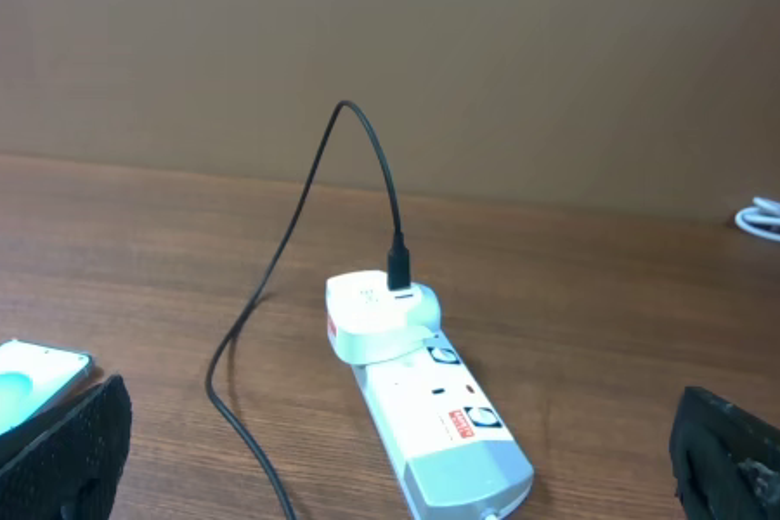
How far is it, along the gripper's heading, from the fingertips to the phone? Answer: around 7.4 inches
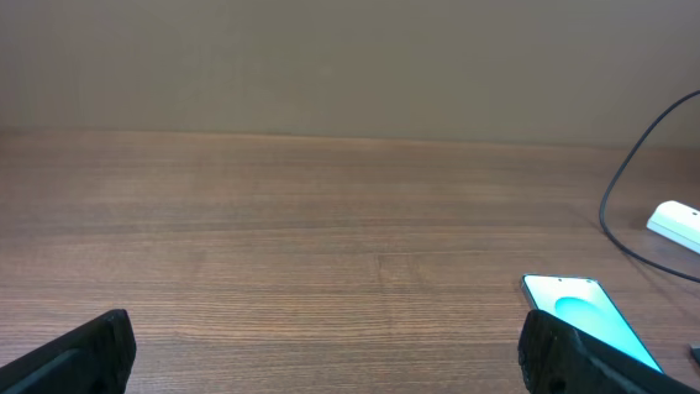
How far is it, along the gripper's heading, from the fingertips to the phone? Answer: around 7.8 inches
